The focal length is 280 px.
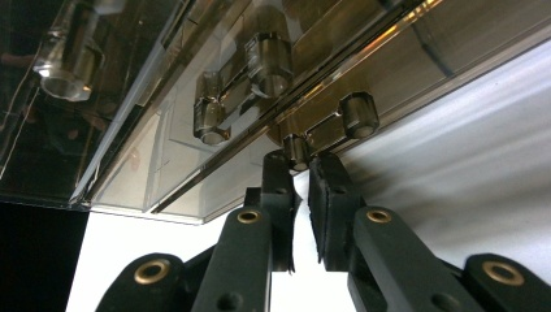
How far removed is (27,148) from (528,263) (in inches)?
5.58

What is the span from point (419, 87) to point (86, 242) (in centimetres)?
56.2

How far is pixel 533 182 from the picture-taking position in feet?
0.21

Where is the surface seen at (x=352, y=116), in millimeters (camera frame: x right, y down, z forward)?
(21, -11, 76)

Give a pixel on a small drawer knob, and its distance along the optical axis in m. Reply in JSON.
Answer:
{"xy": [296, 151], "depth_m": 0.093}

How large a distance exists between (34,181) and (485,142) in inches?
6.13

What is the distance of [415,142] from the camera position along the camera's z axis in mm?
88

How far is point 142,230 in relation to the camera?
26.5cm

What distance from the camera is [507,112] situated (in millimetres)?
71

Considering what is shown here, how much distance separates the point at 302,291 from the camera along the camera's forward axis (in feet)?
0.35

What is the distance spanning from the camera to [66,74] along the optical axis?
57mm

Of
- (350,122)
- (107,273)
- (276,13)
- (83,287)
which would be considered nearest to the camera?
(276,13)

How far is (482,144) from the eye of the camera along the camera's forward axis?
74 mm

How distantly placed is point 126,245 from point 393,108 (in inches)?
11.84

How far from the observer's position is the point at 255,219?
0.07m

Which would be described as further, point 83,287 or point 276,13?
point 83,287

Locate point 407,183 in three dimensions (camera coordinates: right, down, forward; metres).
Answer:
(0.040, 0.009, 0.086)

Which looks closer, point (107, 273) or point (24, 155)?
point (24, 155)
